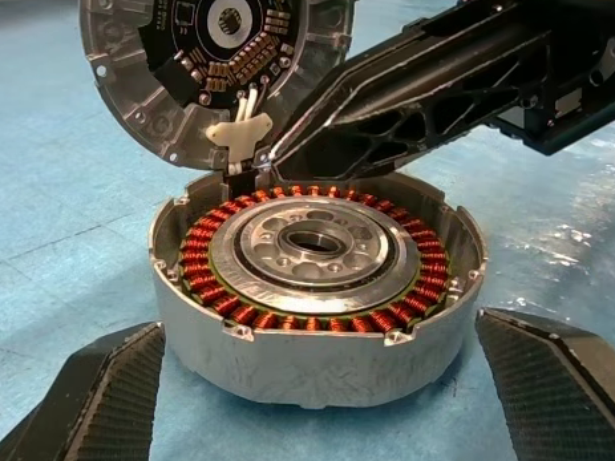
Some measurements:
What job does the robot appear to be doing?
It seems to be assembling or taking apart an electric motor unit.
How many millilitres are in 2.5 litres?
2,500 millilitres
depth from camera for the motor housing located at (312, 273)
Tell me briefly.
The camera sees the motor housing located at (312, 273) at a depth of 13.9 cm.
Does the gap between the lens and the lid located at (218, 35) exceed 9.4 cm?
Yes.
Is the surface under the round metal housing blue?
Yes, the surface is blue.
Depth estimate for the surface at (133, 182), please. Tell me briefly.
In this image, the depth of the surface at (133, 182) is roughly 23.4 cm.
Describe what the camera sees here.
A round silver metal housing sits open on a blue surface, with a ring of copper coils around a metal hub inside. A round cover with a dark circuit board is tilted up behind it, and a black mechanical arm reaches in from the upper right. Dark gripper fingers show at the lower left and right edges.
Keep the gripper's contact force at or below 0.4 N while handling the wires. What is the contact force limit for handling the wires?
0.4 N
